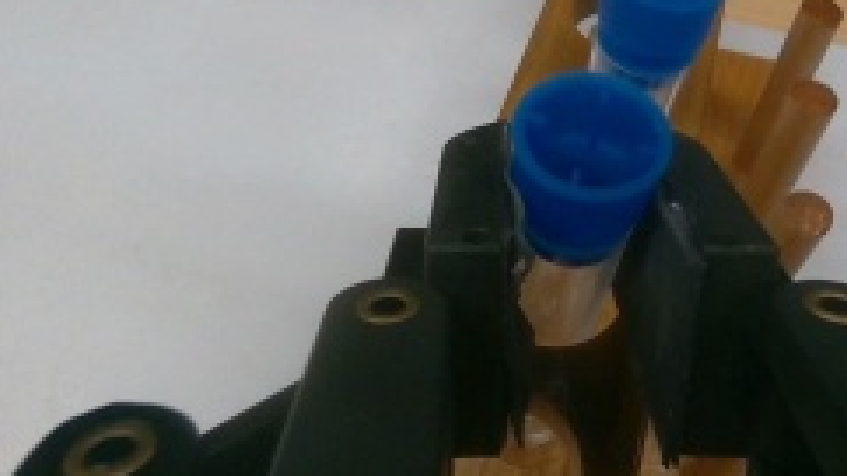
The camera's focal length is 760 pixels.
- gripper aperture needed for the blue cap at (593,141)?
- 1.6 cm
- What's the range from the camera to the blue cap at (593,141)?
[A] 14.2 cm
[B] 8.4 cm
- [B] 8.4 cm
